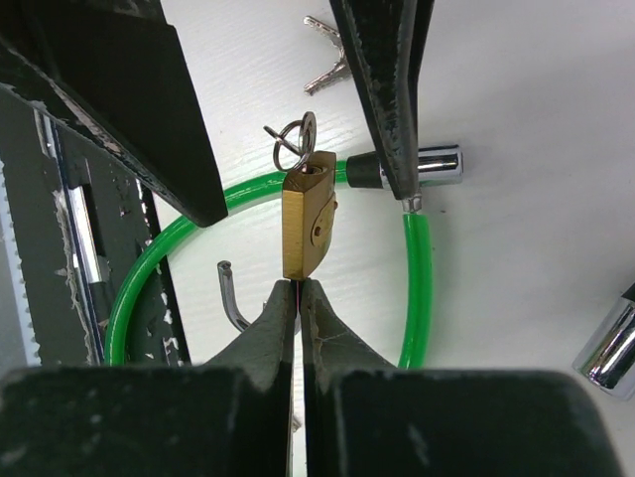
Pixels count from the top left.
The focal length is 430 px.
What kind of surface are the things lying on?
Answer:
A plain white surface
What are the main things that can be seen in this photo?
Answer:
A brass padlock with a key ring, a green cable with shiny metal ends, some silver keys and black gripper jaws are in view.
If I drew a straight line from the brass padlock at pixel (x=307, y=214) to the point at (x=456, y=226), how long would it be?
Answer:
Approximately 5.0 inches.
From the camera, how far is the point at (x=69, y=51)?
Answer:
3.4 inches or so.
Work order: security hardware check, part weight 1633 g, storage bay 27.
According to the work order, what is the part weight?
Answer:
The part weight is 1633 g.
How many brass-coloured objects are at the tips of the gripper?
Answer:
Just one
